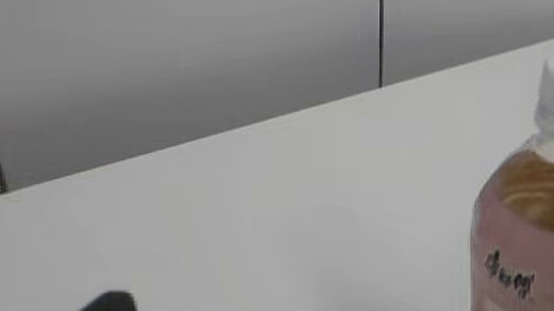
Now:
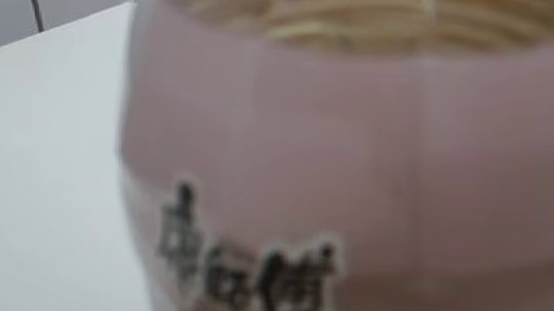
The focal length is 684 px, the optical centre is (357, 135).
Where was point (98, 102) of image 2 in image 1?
[417, 150]
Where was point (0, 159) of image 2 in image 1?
[358, 178]
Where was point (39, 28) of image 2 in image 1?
[379, 82]
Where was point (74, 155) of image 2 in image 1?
[400, 185]
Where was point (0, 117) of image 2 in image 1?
[358, 149]
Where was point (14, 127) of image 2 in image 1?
[366, 158]
